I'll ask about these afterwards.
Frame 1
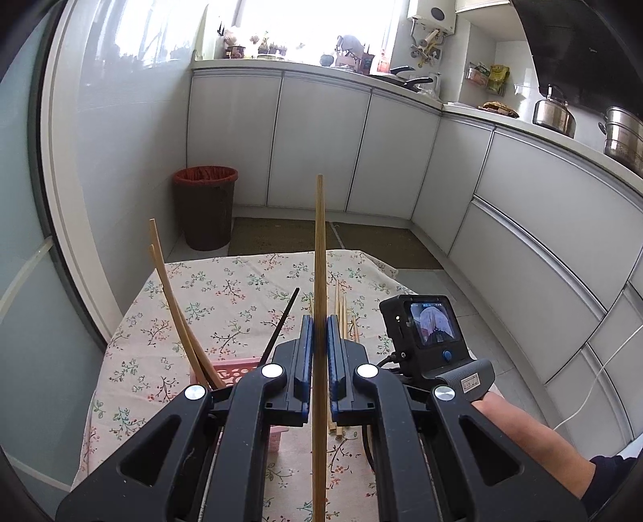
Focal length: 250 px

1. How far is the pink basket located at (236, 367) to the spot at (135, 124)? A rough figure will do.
Roughly 678 mm
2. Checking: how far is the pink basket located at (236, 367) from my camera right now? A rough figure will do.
Roughly 209 mm
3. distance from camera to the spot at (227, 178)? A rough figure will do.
Roughly 801 mm
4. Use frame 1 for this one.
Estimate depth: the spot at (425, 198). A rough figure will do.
Roughly 1212 mm
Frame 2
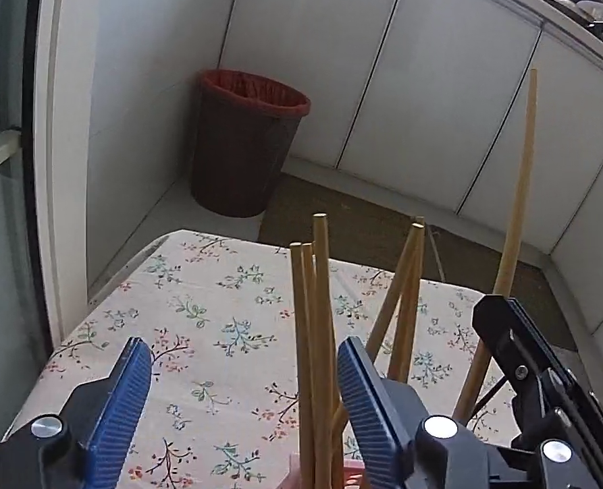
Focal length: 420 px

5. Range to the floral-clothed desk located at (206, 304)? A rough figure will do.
Roughly 397 mm
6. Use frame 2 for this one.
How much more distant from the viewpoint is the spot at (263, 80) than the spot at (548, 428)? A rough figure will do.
Roughly 909 mm
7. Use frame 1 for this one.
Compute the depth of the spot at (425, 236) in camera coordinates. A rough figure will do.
Roughly 1260 mm
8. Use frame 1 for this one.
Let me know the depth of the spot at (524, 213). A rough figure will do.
Roughly 633 mm
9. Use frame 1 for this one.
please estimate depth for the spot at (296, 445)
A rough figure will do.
Roughly 228 mm
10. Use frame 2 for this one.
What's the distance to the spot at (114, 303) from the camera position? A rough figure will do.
Roughly 356 mm
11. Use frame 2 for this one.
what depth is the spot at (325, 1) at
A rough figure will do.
Roughly 926 mm
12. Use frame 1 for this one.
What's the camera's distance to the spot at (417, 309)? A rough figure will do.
Roughly 217 mm
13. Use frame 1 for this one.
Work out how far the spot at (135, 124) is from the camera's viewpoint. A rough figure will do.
Roughly 446 mm
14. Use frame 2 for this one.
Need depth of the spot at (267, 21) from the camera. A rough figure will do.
Roughly 967 mm
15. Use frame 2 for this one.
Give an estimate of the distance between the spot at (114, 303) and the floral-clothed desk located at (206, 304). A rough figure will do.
Roughly 90 mm
